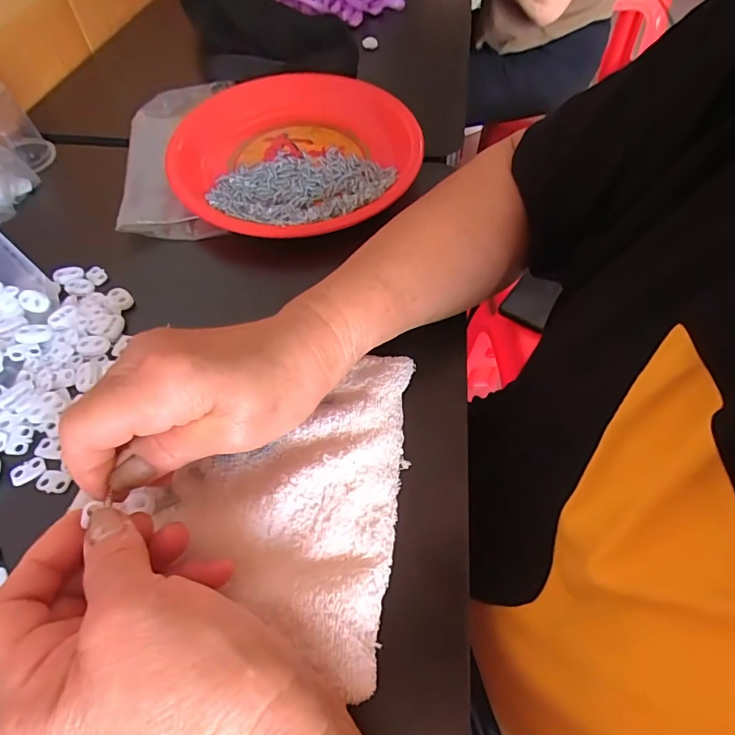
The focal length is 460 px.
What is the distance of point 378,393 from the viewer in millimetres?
275

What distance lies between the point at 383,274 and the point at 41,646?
0.217 meters

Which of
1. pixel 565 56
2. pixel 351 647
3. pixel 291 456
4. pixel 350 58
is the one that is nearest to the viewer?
pixel 351 647

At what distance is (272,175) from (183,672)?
39.5 cm

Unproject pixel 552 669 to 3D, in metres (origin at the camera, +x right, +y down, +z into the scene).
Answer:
(0.085, 0.139, 0.214)

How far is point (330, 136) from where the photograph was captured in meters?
0.473

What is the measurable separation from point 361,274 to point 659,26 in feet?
6.912

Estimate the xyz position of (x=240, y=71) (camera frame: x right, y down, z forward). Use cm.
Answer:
(-13.3, -31.0, 48.7)

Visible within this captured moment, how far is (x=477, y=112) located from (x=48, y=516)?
3.611 feet

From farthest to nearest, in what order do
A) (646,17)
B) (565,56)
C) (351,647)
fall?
1. (646,17)
2. (565,56)
3. (351,647)

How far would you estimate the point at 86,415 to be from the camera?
0.608 feet

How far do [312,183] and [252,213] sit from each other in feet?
0.227

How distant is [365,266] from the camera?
0.267 m

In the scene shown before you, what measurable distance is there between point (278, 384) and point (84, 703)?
12.3 cm

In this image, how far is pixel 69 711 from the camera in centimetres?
13.8

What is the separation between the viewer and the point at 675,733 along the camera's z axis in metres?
0.155

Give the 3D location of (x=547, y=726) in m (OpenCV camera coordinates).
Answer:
(0.084, 0.168, 0.217)

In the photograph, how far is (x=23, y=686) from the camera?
143mm

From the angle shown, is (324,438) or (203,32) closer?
(324,438)

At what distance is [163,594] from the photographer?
160 millimetres

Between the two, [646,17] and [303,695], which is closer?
[303,695]

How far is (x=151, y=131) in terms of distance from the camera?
0.497 metres
